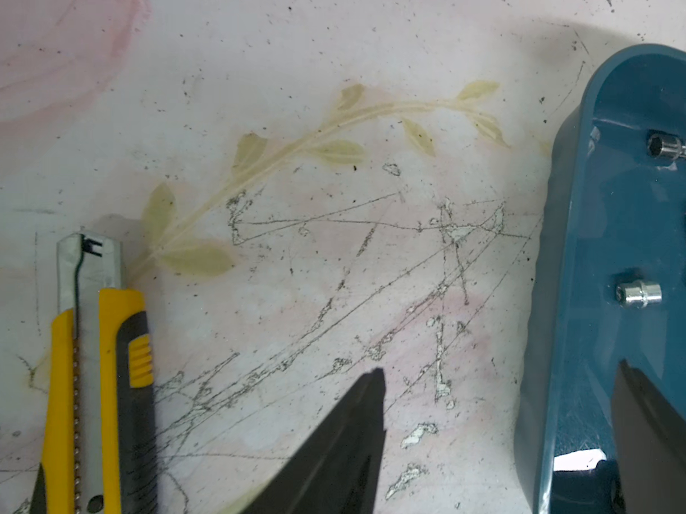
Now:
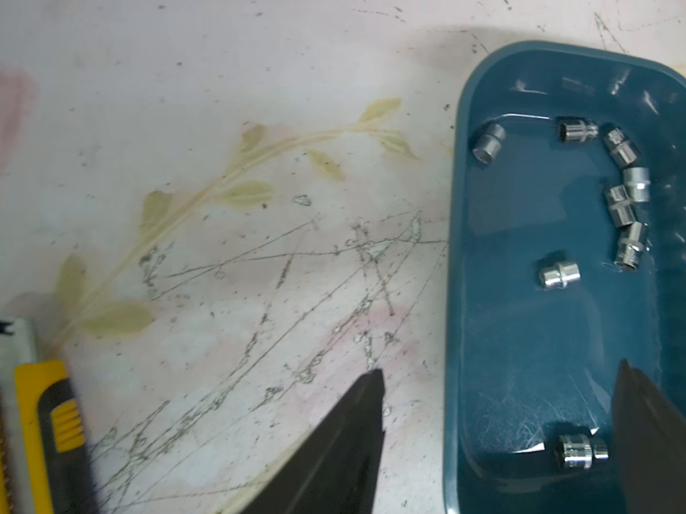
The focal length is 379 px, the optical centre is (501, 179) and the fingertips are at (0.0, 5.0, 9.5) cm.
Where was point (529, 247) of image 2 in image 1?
[608, 259]
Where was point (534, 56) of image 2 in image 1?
[657, 61]
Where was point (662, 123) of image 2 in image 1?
out of view
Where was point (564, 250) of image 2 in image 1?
[640, 268]
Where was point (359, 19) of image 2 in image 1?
out of view
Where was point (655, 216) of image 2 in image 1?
out of view
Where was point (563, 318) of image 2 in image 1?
[637, 339]
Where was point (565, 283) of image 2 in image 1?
[646, 303]
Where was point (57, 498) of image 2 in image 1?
[124, 436]
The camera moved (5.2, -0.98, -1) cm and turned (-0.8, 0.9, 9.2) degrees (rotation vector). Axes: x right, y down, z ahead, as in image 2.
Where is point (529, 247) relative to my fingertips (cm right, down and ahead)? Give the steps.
Same point in image 1: (608, 259)
Lens distortion: small
Corrected for the turn = (608, 259) rotated by (0.8, -0.9, -9.2) degrees = (612, 236)
Parallax in x = 612 - 529 = 83 px
Pixels from centre = 612 - 501 = 111 px
Depth = (focal length · move right - pixels from centre · move ahead) / parallax = (379 · 5.2 - 111 · (-1)) / 83 = (1970.8 - (-111)) / 83 = 2081.8 / 83 = 25.1 cm
Right of the camera ≈ 1.9 cm
Down from the camera ≈ 4.2 cm
Offset = (right, down, depth) - fingertips = (1.9, 4.2, 25.1) - (0.0, 5.0, 9.5) = (1.9, -0.8, 15.6) cm
Between the fingers? no
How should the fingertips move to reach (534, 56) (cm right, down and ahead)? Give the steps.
Same point in image 1: (657, 61)
Lens distortion: small
Corrected for the turn = (657, 61) rotated by (0.8, -0.9, -9.2) degrees = (630, 33)
Parallax in x = 630 - 534 = 96 px
Pixels from centre = 630 - 501 = 129 px
Depth = (focal length · move right - pixels from centre · move ahead) / parallax = (379 · 5.2 - 129 · (-1)) / 96 = (1970.8 - (-129)) / 96 = 2099.8 / 96 = 21.9 cm
Right of the camera ≈ 1.9 cm
Down from the camera ≈ -6.7 cm
Offset = (right, down, depth) - fingertips = (1.9, -6.7, 21.9) - (0.0, 5.0, 9.5) = (1.9, -11.7, 12.4) cm
Between the fingers? no
